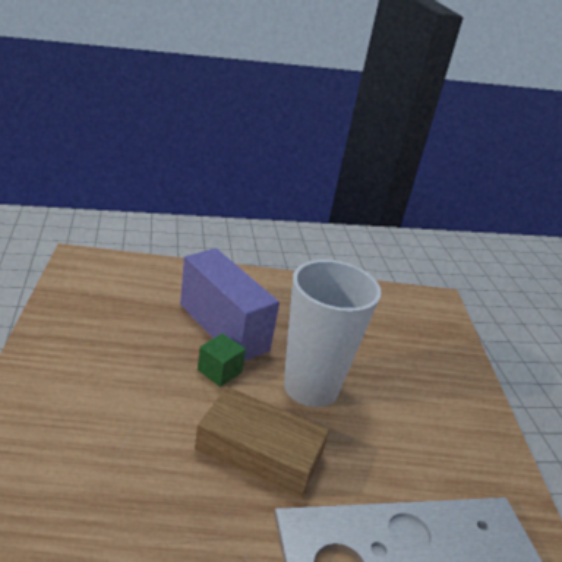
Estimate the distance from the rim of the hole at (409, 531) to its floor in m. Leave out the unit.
0.004
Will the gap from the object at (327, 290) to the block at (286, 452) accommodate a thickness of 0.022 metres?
yes
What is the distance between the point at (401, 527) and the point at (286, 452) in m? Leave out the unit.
0.097
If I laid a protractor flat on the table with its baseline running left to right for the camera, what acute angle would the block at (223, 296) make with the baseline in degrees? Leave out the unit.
51
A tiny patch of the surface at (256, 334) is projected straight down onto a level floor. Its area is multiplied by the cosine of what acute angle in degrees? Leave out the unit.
90
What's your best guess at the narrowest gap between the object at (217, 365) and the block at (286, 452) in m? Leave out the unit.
0.027
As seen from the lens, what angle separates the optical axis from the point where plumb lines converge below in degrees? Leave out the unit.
57
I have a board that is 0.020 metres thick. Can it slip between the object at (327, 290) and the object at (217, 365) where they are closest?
yes
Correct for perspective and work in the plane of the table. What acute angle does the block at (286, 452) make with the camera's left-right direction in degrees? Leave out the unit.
22
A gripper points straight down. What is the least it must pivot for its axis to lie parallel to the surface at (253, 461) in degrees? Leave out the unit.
0
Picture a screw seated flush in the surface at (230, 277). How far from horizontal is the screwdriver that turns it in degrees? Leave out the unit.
90
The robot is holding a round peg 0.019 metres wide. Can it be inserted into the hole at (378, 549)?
no
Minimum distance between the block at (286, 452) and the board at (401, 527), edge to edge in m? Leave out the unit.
0.012
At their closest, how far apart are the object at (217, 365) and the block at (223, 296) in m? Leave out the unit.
0.005
